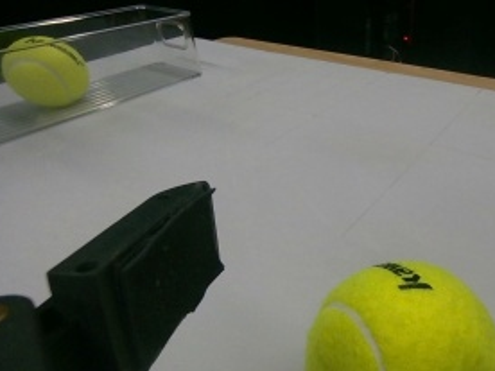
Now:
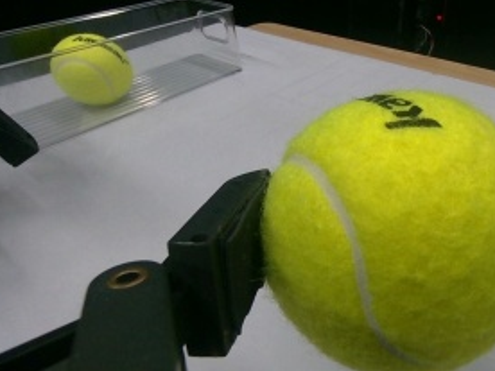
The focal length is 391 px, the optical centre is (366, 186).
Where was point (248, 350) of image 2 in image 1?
hidden
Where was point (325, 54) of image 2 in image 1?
[284, 60]
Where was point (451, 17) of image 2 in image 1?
[416, 36]
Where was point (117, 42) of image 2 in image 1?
[70, 43]
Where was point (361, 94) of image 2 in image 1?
[317, 91]
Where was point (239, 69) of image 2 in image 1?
[198, 73]
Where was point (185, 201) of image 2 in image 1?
[137, 186]
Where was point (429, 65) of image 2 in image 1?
[385, 67]
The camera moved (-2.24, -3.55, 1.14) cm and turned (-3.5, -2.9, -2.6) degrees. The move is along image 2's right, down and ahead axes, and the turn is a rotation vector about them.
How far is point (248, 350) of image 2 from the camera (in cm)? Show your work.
In image 1: hidden, so can't triangulate
Depth ≈ 18.7 cm
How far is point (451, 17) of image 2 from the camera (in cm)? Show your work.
In image 1: (416, 36)
Lens distortion: small
Corrected for the turn = (416, 36) rotated by (3.5, 2.9, 2.6) degrees = (445, 10)
Parallax in y = 10 - 17 = -7 px, too small to triangulate
Depth ≈ 185.8 cm
